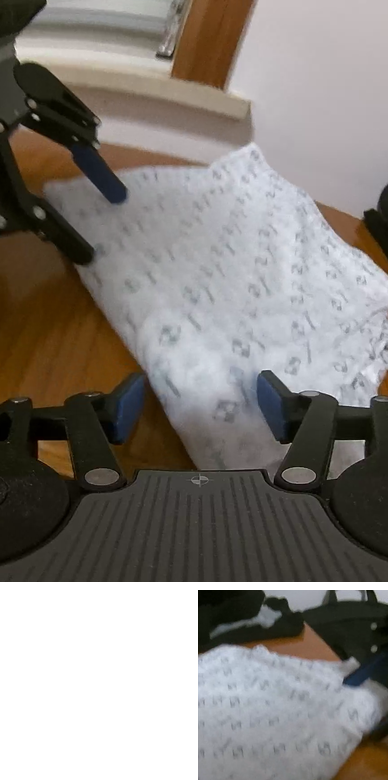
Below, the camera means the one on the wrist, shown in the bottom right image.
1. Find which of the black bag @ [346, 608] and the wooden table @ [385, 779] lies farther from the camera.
That's the black bag.
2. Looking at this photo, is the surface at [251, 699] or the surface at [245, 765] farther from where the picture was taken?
The surface at [251, 699] sits farther back.
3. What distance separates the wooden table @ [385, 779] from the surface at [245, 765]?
Looks like 0.116 m.
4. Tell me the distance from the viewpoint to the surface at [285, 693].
It's roughly 0.251 m from the lens.
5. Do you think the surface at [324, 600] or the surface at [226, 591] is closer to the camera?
That's the surface at [226, 591].
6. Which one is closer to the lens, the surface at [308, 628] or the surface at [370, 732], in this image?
It's the surface at [370, 732].
